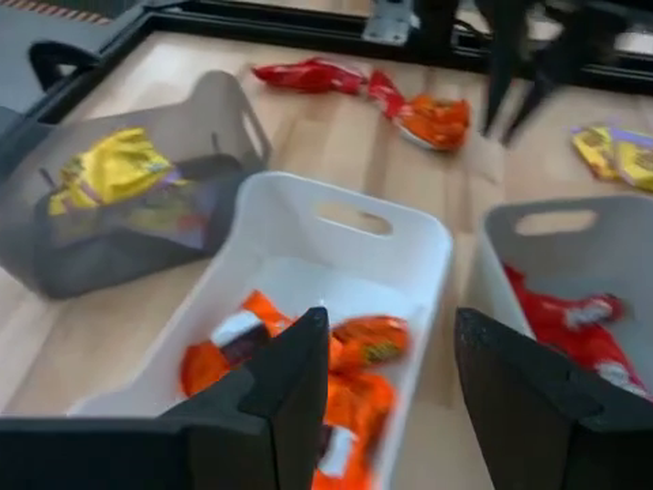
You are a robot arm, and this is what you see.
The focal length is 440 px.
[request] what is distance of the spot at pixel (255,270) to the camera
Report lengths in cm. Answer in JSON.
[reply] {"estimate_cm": 32.8}
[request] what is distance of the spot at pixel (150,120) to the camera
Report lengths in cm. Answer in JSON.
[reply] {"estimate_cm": 38.8}
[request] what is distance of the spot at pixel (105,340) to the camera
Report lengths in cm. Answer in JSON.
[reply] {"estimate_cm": 30.6}
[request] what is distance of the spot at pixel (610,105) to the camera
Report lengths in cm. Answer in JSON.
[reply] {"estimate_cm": 50.8}
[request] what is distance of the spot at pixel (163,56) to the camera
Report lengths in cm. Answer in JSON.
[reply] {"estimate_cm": 55.2}
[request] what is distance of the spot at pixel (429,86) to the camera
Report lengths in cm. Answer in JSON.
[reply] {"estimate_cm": 52.4}
